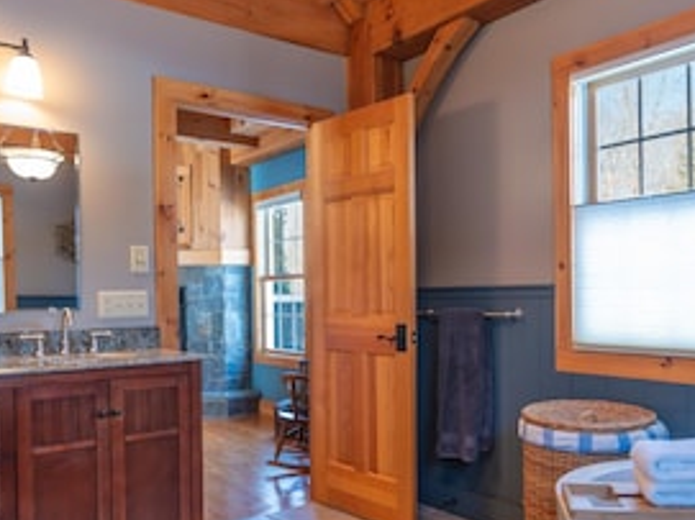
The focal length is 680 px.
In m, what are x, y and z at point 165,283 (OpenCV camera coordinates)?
(-0.82, 0.12, 3.37)

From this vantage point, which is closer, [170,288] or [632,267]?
[632,267]

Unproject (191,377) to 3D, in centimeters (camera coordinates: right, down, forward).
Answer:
(-60, 49, 283)

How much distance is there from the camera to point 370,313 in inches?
135

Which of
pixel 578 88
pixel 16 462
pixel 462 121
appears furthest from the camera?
pixel 462 121

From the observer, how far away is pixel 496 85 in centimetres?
335

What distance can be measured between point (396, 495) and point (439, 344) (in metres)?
0.77

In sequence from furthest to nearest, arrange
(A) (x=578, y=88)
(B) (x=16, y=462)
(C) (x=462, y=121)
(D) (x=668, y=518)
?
(C) (x=462, y=121) > (A) (x=578, y=88) > (B) (x=16, y=462) > (D) (x=668, y=518)

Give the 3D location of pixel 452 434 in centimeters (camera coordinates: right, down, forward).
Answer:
(54, 87, 328)

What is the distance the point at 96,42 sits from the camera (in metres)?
3.31

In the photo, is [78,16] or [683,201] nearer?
[683,201]

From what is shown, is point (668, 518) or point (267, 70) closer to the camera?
point (668, 518)

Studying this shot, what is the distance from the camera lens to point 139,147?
3380 millimetres

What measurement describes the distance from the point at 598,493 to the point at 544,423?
631 mm

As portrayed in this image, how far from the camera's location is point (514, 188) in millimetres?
3216

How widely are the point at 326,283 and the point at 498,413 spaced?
1.15 meters

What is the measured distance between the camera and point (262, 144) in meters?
6.20

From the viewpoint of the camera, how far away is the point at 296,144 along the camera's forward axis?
5.92 metres

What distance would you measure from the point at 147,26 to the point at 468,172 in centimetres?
168

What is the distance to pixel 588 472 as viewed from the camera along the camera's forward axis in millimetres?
1880

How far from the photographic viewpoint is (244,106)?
372cm

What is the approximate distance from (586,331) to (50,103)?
253 centimetres

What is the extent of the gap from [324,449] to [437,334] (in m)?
0.89
